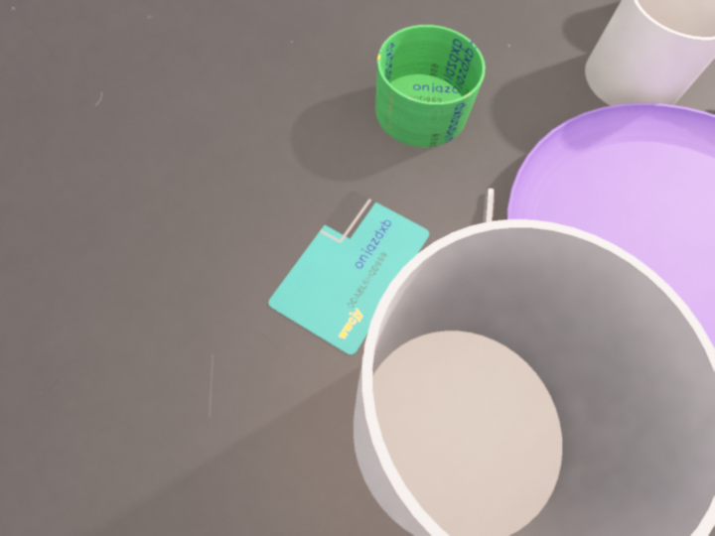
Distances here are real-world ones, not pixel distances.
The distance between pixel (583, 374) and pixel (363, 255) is 125 millimeters.
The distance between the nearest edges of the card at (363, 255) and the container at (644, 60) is 161 millimeters.
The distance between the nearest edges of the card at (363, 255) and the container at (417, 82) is 47 millimeters.
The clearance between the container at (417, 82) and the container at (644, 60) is 88 millimeters.
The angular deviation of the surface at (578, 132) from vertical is 53°.
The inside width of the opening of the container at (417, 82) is 60 millimeters.
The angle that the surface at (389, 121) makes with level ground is 87°.
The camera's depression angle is 65°.
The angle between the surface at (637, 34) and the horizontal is 90°.
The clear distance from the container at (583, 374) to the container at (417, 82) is 116 millimeters.
